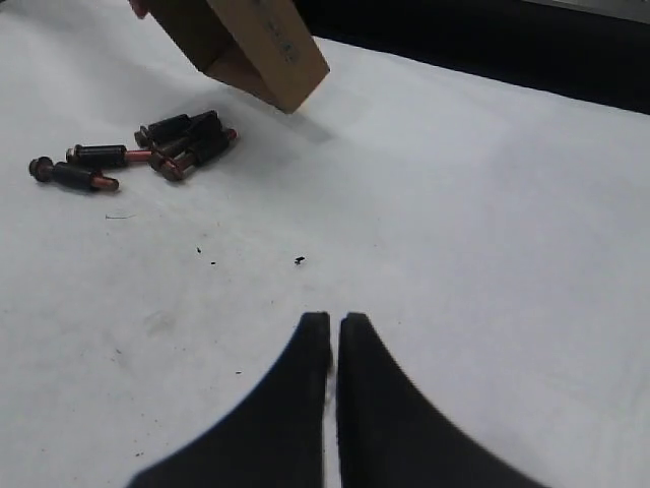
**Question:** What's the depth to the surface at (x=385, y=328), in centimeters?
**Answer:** around 30.1 centimeters

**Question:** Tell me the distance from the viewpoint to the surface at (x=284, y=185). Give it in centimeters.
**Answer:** around 40.0 centimeters

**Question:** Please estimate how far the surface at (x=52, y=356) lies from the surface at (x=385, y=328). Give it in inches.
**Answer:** around 7.8 inches

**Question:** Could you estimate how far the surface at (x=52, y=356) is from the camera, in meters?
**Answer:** around 0.297 meters

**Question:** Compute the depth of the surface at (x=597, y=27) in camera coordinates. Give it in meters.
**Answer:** around 0.476 meters

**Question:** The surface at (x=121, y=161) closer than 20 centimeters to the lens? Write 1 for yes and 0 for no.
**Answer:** 0

